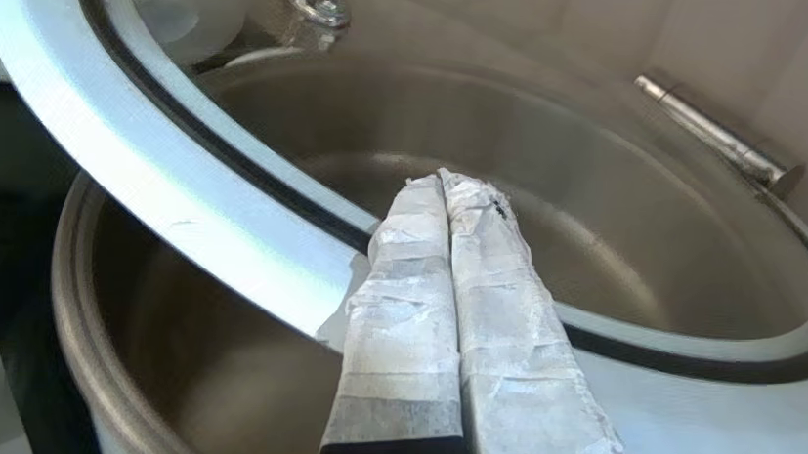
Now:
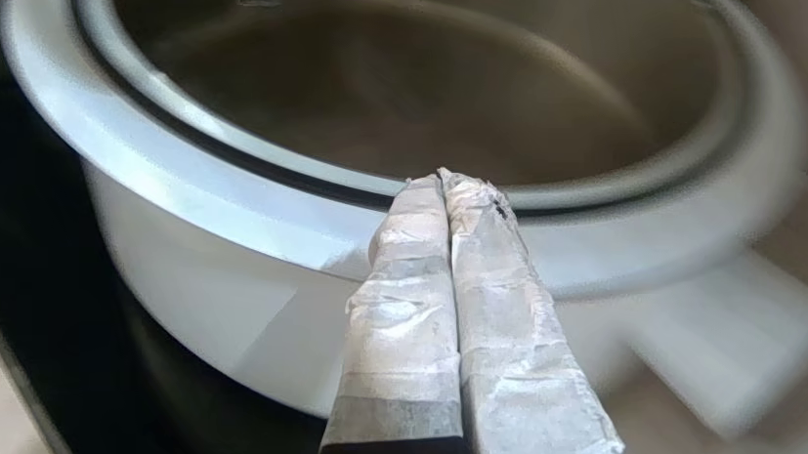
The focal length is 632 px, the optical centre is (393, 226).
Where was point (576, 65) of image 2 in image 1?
[601, 249]
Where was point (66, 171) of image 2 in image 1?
hidden
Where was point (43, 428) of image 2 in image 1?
out of view
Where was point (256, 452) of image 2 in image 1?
out of view
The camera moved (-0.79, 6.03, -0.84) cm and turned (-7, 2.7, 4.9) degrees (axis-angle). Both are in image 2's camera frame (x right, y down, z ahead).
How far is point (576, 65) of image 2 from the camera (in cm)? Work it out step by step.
In image 1: (601, 249)
Lens distortion: small
With the camera's turn undone = (601, 249) rotated by (7, -2.7, -4.9) degrees = (567, 155)
Shift in y = 155 - 65 = 90 px
Pixels from centre = 155 - 226 = -71 px
Depth = (focal length * move down - pixels from centre * move ahead) / shift = (632 * 6.03 - (-71) * (-0.84)) / 90 = (3810.96 - 59.64) / 90 = 3751.32 / 90 = 41.7 cm
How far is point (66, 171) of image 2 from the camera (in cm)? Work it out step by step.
In image 1: hidden, so can't triangulate
Estimated depth ≈ 34.6 cm
